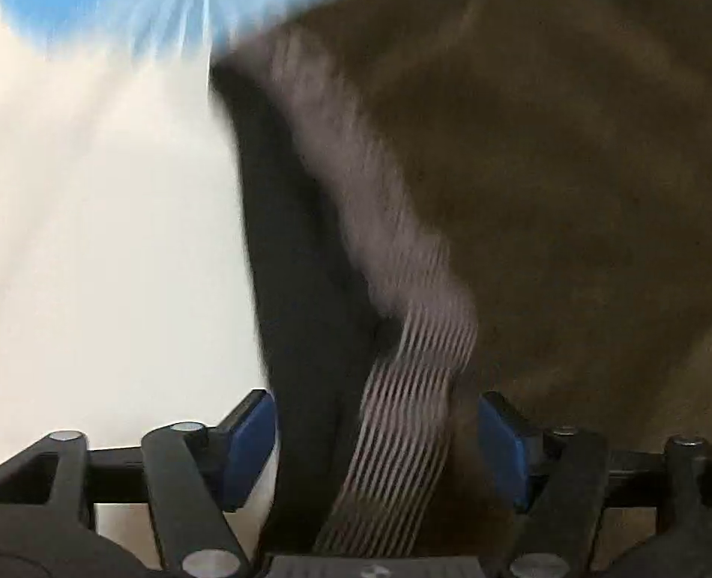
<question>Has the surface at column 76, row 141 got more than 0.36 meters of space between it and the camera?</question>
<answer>No</answer>
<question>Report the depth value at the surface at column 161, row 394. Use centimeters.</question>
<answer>Depth: 19.5 centimeters.</answer>
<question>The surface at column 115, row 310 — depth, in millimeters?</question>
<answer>Approximately 203 millimeters.</answer>
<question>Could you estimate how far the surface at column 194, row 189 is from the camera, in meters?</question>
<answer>Depth: 0.225 meters.</answer>
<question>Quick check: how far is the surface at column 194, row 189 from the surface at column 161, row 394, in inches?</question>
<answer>They're about 3.4 inches apart.</answer>
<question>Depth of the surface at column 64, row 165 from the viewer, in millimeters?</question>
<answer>That's 218 millimeters.</answer>
